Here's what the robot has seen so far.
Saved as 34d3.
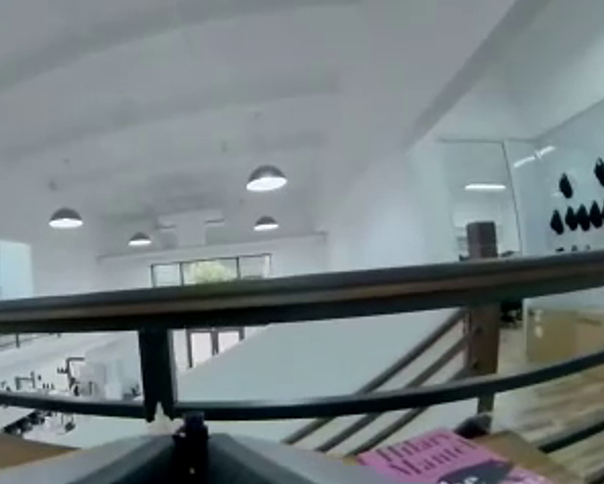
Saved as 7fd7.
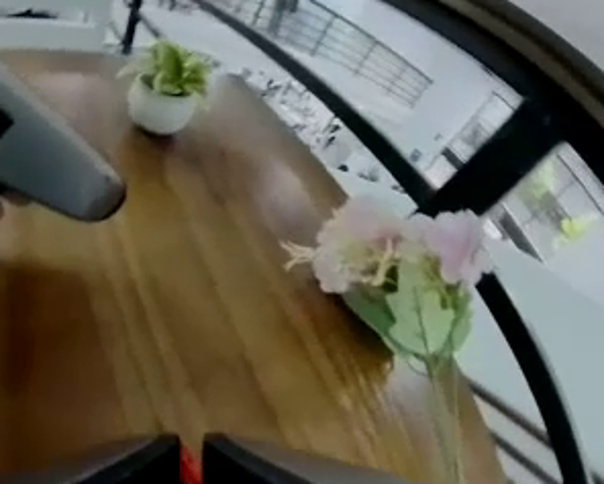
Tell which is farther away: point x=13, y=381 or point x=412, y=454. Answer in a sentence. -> Comparing point x=412, y=454 and point x=13, y=381, the more distant object is point x=412, y=454.
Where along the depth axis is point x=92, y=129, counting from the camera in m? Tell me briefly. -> The distance from the camera to point x=92, y=129 is 0.22 metres.
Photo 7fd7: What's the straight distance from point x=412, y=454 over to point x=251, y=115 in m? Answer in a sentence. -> A string stretched from point x=412, y=454 to point x=251, y=115 would measure 0.41 metres.
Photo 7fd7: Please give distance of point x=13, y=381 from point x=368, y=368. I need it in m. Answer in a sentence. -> Point x=368, y=368 lies at a distance from point x=13, y=381 of about 0.23 metres.
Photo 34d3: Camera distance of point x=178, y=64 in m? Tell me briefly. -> Along the camera's viewing axis, point x=178, y=64 is 3.09 metres out.
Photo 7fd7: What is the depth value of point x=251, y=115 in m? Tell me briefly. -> The scene depth at point x=251, y=115 is 0.40 metres.
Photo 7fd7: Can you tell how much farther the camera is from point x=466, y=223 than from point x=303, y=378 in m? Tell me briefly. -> Relative to point x=303, y=378, point x=466, y=223 is further back by 0.04 metres.
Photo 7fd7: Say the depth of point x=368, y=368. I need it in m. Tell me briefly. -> The range from the camera to point x=368, y=368 is 0.22 metres.
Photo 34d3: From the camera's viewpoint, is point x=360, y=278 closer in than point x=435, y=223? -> Yes
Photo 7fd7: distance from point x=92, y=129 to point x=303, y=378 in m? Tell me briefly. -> Going straight from point x=92, y=129 to point x=303, y=378 covers 0.26 metres.
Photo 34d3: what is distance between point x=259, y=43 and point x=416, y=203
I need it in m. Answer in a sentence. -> A string stretched from point x=259, y=43 to point x=416, y=203 would measure 2.35 metres.
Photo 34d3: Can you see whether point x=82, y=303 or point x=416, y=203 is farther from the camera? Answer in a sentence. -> In terms of distance to the camera, between point x=82, y=303 and point x=416, y=203 the larger belongs to point x=416, y=203.
